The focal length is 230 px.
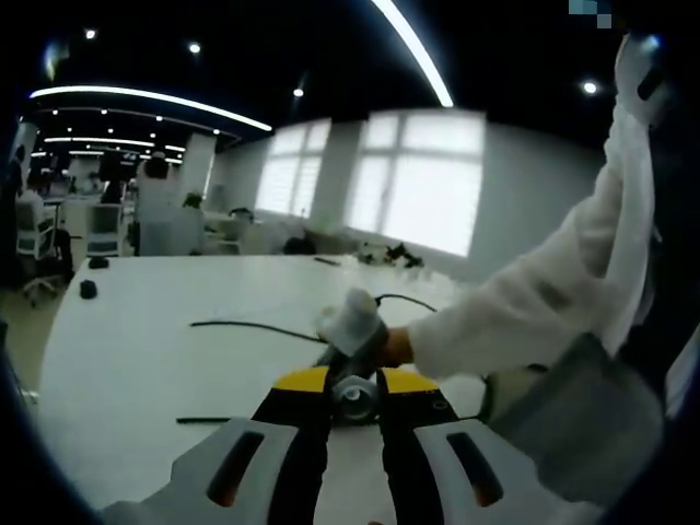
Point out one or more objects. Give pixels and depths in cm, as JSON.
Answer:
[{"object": "gland", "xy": [358, 396], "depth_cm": 8.6}]

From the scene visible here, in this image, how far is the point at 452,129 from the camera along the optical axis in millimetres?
2177

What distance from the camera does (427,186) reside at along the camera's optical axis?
2.425m

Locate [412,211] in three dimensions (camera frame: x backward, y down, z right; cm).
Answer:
(-253.6, -59.9, 68.0)

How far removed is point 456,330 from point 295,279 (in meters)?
0.801

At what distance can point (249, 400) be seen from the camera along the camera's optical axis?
28.0cm

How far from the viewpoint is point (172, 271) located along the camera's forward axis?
649mm

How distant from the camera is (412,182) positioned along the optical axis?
2509mm

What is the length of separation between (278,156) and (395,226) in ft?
8.520

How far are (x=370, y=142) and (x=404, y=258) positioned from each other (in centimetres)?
179.3

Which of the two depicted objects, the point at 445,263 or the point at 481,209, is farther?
the point at 445,263

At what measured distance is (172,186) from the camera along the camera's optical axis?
3.849 m

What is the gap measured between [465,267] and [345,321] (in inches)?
92.49

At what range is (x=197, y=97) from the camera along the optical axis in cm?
229.6

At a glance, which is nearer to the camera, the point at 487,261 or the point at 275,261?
the point at 275,261

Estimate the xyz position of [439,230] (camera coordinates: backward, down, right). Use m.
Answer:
(-2.391, -0.370, 0.938)

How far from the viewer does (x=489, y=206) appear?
81.36 inches

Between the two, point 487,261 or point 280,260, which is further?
point 487,261
